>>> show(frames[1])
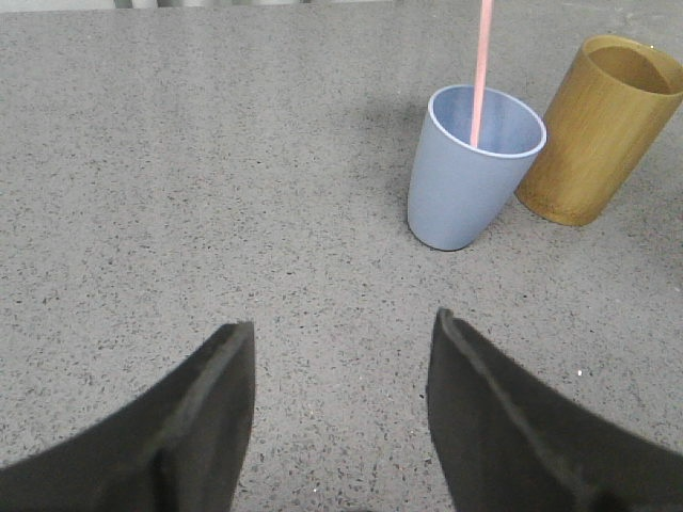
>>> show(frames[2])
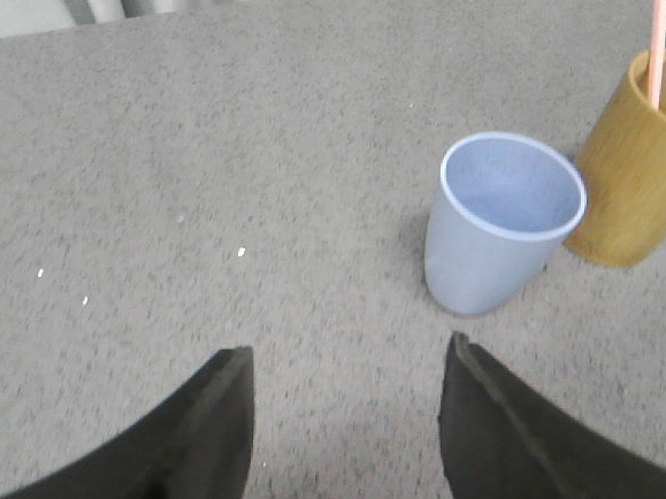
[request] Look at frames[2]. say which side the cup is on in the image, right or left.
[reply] right
